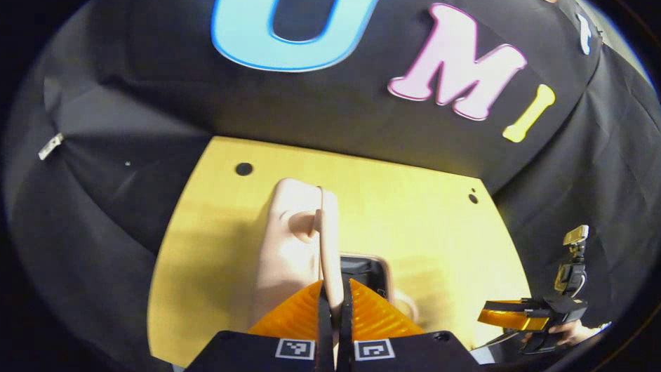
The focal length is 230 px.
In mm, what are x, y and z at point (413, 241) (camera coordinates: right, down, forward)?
(238, 183, 610)

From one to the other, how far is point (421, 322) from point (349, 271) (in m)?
0.248

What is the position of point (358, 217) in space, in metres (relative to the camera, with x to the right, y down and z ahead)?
(0.077, 0.102, 0.628)

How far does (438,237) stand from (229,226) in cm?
59.8

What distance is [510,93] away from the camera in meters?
0.465

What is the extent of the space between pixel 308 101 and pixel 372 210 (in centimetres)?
38.7

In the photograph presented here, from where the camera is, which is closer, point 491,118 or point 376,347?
point 376,347

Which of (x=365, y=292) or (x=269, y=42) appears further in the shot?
(x=269, y=42)

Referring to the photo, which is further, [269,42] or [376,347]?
[269,42]

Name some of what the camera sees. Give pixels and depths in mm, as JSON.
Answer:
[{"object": "table", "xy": [422, 218], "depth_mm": 673}]

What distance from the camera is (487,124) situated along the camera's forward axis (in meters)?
0.582

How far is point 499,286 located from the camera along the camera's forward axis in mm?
533

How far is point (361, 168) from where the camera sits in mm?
765

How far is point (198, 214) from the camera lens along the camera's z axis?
1.689 ft

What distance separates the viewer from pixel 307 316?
93 mm

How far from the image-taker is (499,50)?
34.5 cm

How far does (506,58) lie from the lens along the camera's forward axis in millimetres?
358

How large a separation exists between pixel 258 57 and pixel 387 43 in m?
0.272
